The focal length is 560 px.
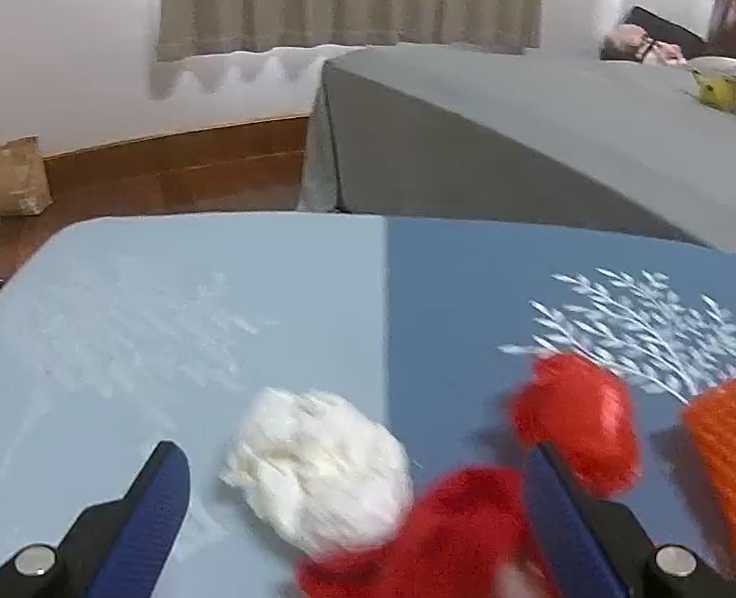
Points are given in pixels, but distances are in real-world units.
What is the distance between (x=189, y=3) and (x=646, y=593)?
79.20 inches

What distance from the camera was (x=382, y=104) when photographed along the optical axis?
1330 mm

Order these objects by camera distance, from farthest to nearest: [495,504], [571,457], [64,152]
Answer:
1. [64,152]
2. [571,457]
3. [495,504]

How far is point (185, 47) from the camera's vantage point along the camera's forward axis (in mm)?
1732

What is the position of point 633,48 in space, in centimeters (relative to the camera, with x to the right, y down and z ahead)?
(134.9, -127.5, 240.2)

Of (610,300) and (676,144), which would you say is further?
(676,144)

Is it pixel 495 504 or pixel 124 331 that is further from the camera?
pixel 124 331

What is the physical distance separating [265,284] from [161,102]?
181.6cm

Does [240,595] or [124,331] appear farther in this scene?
[124,331]

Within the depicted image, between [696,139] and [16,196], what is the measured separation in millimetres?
2008

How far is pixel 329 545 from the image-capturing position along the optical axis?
0.556 ft

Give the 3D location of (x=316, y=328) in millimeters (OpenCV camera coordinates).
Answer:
(-29, 16, 312)

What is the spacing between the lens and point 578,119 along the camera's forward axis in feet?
3.202

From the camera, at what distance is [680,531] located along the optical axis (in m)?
0.194

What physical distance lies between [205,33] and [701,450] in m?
1.967

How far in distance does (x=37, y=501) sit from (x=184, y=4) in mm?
1875

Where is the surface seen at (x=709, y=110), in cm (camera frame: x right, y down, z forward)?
(101.9, -56.8, 137.5)

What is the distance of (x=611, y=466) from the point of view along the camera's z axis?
0.617ft

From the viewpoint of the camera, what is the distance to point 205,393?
0.263m

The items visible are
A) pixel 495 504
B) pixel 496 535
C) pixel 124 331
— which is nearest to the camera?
pixel 496 535

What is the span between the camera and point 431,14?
2040 mm

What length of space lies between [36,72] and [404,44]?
139.8cm

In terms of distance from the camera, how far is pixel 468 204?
3.550 feet
